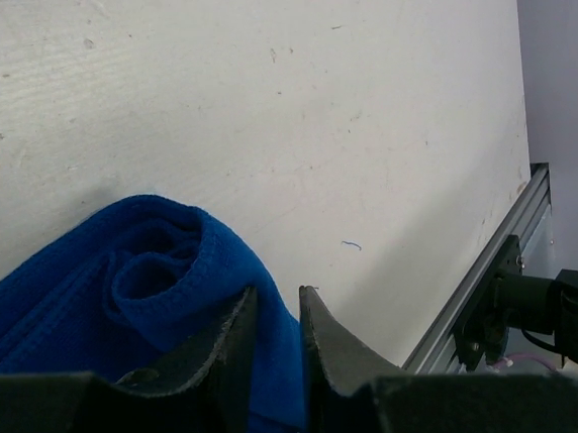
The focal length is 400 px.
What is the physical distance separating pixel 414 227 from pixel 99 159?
0.855 feet

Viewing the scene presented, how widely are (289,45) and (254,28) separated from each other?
0.086 feet

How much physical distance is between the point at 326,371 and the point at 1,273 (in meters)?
0.125

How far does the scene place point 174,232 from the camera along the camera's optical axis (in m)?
0.154

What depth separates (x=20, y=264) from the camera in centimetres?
14.1

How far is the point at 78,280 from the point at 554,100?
0.670 m

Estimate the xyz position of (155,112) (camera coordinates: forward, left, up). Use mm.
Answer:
(173, 58, 45)

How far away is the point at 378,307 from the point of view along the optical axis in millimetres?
305

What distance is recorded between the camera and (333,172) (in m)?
0.259

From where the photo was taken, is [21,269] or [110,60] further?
[110,60]

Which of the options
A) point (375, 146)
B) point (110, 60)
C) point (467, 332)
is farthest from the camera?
point (467, 332)

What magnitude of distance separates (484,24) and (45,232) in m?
0.475

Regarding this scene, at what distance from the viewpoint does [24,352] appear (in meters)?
0.134

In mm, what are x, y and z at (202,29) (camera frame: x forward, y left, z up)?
(188, 41, 88)

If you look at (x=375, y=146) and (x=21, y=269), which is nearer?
(x=21, y=269)

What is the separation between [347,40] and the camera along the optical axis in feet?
0.866

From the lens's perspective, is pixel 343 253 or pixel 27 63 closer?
pixel 27 63

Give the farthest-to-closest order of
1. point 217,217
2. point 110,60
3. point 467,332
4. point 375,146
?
point 467,332 → point 375,146 → point 217,217 → point 110,60

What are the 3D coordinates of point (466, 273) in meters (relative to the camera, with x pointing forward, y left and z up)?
(0.427, -0.196, -0.063)

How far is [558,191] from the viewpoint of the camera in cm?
63.7

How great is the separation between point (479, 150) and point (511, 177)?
12.4 centimetres

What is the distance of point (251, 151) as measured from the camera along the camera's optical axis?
0.211 m

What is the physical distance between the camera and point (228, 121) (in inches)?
7.89
